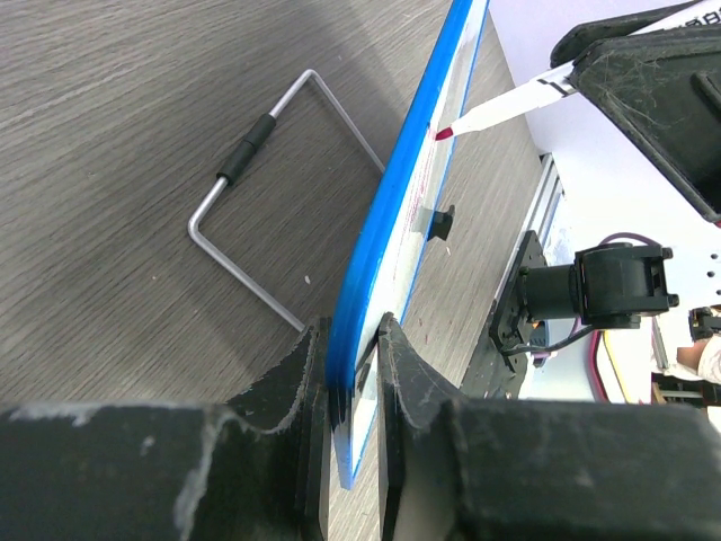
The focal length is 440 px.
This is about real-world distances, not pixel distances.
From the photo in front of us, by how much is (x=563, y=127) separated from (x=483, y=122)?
60.0cm

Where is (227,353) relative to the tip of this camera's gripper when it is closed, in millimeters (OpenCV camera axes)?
(-65, 23, 76)

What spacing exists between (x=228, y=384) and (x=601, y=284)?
15.14 inches

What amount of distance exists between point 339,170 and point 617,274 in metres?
0.306

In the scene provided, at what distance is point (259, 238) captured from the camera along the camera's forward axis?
0.250 m

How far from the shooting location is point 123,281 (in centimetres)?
19.1

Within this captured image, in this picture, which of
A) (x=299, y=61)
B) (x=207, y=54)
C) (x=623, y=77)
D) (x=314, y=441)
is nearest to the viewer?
(x=314, y=441)

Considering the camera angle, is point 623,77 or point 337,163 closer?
point 623,77

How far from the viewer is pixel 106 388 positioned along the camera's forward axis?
0.181m

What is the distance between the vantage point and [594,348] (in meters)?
0.750

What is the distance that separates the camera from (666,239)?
2.398 ft

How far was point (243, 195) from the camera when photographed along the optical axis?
0.804 ft

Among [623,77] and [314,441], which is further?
[623,77]

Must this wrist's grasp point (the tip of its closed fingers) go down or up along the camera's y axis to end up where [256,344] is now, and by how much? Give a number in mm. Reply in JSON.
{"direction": "down", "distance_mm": 21}

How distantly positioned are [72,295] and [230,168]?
0.099 metres

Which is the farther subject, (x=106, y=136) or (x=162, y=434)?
(x=106, y=136)

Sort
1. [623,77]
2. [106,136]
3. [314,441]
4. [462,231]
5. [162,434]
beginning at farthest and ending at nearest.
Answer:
[462,231], [106,136], [623,77], [314,441], [162,434]

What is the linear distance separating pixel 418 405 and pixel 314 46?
295 millimetres

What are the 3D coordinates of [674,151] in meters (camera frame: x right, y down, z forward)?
(0.109, -0.042, 0.152)

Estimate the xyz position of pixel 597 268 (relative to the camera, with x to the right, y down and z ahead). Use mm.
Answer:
(242, -4, 450)

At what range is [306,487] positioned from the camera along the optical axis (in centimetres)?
6.3

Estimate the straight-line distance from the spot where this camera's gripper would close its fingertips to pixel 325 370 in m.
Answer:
0.051

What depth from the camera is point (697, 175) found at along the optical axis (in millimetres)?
158

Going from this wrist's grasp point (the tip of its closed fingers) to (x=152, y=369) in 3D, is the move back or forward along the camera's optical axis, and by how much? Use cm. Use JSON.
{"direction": "forward", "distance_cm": 4.7}

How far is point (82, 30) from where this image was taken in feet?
0.623

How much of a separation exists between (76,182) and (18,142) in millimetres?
23

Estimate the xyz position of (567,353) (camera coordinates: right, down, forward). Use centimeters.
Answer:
(31.4, 12.3, 67.2)
